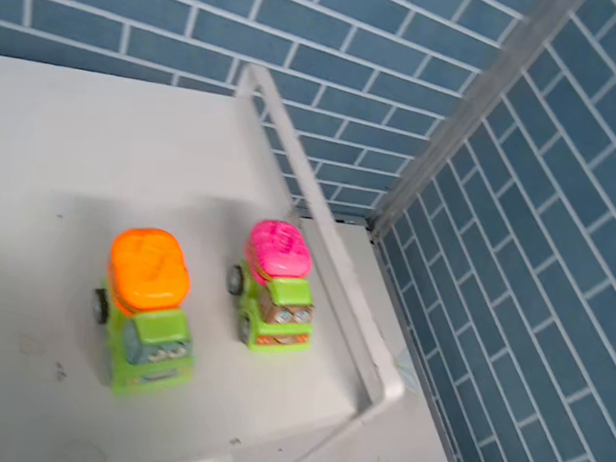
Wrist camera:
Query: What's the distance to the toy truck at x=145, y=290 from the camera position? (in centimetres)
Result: 16.7 centimeters
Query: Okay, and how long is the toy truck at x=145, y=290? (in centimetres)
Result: 5.8 centimeters
